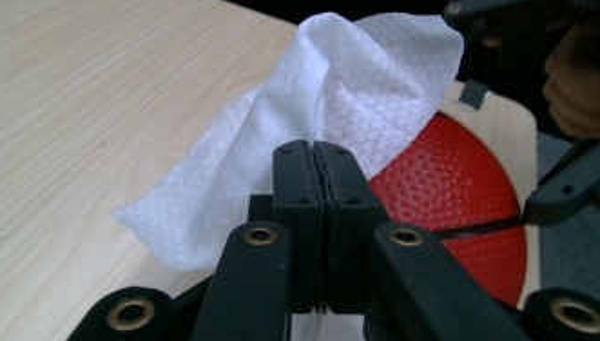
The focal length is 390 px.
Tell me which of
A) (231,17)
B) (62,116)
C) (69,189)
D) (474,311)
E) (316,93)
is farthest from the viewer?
(231,17)

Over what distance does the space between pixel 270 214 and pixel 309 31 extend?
6.2 cm

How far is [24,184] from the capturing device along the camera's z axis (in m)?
0.241

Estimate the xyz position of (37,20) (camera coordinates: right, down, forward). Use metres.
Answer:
(-0.259, -0.147, 0.365)

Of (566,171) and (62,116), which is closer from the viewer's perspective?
(566,171)

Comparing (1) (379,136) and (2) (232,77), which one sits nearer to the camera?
(1) (379,136)

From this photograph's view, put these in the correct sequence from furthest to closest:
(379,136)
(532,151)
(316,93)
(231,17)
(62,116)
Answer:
(231,17)
(532,151)
(62,116)
(379,136)
(316,93)

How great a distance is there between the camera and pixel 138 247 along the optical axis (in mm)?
226

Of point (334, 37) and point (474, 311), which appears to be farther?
point (334, 37)

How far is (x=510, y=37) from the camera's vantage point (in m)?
0.188

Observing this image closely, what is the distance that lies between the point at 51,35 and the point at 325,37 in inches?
13.64

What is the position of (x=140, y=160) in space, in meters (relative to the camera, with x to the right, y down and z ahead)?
(-0.112, -0.007, 0.270)

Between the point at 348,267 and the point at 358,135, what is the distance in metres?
0.063

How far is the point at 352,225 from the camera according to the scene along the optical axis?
7.8 cm

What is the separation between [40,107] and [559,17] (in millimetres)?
333

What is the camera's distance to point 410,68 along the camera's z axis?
140 mm

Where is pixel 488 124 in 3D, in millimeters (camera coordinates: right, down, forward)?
(170, -42, 363)

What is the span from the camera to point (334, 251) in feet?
0.262

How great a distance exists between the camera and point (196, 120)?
0.306 m

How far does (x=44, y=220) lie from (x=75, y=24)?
236mm

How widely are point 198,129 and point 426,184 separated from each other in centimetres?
20.7

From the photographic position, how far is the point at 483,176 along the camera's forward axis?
5.78 inches

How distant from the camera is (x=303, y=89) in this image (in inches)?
4.35
